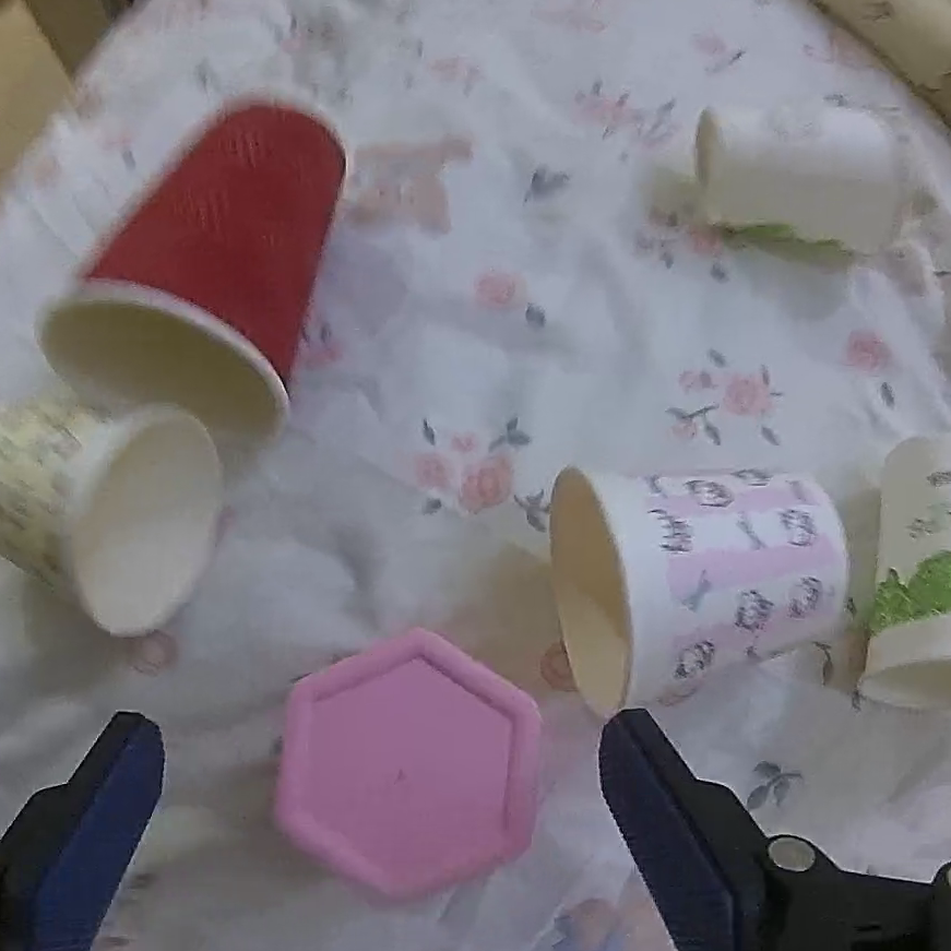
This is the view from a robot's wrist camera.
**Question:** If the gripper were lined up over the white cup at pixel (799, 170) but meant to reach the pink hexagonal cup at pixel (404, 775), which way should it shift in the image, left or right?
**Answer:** left

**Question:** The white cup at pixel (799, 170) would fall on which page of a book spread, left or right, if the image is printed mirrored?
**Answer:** left

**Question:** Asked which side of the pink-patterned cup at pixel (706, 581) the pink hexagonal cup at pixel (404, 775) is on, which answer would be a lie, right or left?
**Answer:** right

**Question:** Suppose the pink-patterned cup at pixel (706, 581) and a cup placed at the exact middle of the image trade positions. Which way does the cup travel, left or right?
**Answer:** right

